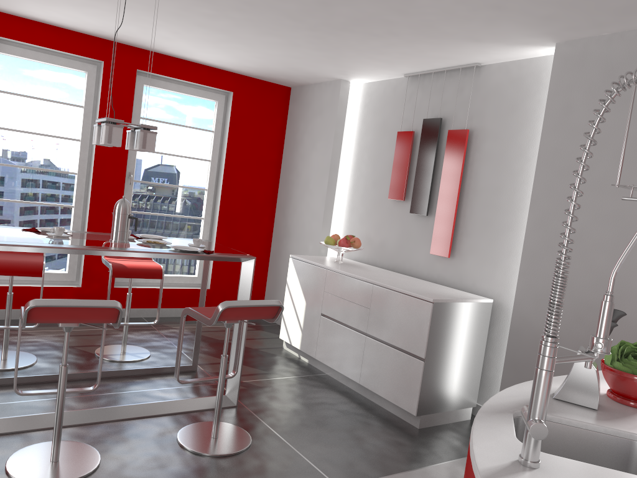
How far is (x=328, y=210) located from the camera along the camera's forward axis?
5.51 m

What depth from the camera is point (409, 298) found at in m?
3.75

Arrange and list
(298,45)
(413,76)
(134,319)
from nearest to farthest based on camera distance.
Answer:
(298,45) < (413,76) < (134,319)

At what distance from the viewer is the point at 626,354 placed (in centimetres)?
195

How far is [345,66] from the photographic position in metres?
4.84

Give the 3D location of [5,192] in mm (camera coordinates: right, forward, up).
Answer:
(-2758, 4858, 414)

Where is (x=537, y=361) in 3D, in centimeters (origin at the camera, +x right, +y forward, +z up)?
(51, 129, -29)

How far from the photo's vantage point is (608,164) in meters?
3.17

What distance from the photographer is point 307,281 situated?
4790 millimetres

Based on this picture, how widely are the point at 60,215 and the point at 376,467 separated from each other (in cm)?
373

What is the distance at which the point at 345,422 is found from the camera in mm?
3620

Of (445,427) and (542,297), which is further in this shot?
(445,427)

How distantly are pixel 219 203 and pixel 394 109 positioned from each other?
82.6 inches

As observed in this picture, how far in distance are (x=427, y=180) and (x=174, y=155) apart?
264 cm

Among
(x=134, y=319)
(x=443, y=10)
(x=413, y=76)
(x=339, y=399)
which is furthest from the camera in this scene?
(x=134, y=319)

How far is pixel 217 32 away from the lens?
4.31 m

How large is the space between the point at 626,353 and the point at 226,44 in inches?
152

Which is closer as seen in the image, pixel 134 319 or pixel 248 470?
pixel 248 470

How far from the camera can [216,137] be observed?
5.86 m

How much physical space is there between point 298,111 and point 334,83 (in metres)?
0.67

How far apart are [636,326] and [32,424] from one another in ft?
10.9

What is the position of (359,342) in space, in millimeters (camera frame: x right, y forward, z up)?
(312, 4155, -775)

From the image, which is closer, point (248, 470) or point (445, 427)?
point (248, 470)
